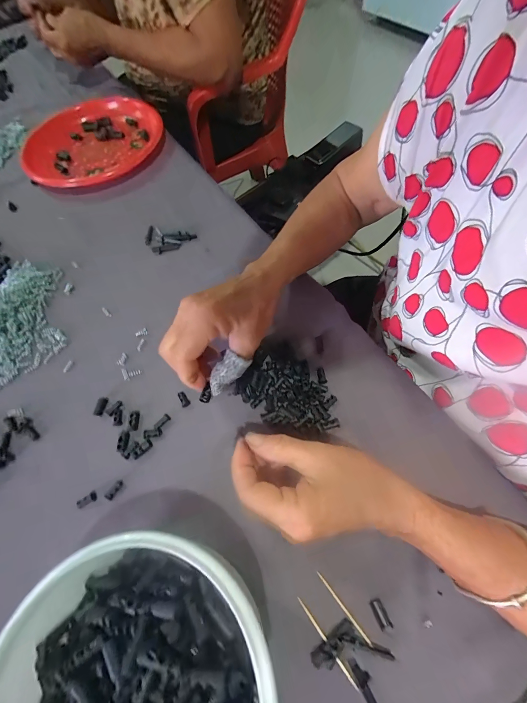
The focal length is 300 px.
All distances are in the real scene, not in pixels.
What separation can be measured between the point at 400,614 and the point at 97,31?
2.850 ft

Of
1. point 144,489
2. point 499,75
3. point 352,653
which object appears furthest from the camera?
point 144,489

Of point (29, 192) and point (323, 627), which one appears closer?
point (323, 627)

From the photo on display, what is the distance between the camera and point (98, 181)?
1.443 feet

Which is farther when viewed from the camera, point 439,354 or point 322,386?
point 322,386

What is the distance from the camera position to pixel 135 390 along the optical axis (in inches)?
12.13

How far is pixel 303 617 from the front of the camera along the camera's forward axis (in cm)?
22.1

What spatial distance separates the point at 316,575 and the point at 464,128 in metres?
0.325

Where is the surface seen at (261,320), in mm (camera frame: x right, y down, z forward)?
(-1, -26, 252)

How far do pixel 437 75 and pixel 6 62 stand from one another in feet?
2.902

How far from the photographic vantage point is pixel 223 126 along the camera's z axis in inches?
25.83

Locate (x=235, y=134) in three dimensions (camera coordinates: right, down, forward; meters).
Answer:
(-0.065, -0.516, 0.703)

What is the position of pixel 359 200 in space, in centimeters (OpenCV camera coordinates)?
(10.1, -16.0, 31.3)

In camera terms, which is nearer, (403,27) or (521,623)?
(521,623)

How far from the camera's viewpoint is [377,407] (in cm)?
29.3

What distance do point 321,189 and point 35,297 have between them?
0.366m

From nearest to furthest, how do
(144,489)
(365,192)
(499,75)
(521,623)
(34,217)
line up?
(499,75)
(521,623)
(144,489)
(365,192)
(34,217)

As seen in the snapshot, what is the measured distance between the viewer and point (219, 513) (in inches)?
9.97

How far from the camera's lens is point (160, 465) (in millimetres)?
275

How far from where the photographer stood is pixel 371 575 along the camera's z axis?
0.225m

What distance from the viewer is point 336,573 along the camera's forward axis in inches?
8.94

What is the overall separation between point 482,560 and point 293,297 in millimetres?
266

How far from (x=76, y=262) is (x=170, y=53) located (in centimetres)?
42.3
